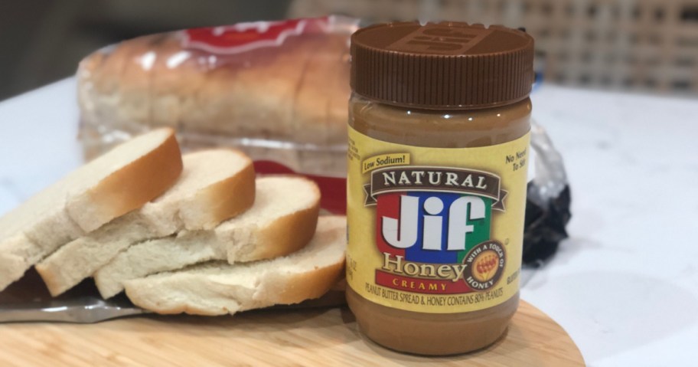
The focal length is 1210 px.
The distance from the camera to the peanut butter jar located at 436,183 is 534 mm.
Seen from the camera, of the jar label located at 435,224 and the plastic bread bag located at 265,108 the further one is the plastic bread bag.
Looking through the camera, the brown plastic jar lid is about 517 mm away.
The depth gap between the spot at pixel 278,140 and the farther spot at pixel 697,116 is 207 mm.
Along the camera's viewing axis, the bread slice located at 230,238 is 602 mm out.
The camera depth at the spot at pixel 320,313 is 617 mm.
Measured from the camera, the spot at pixel 408,264 is 547 mm away.
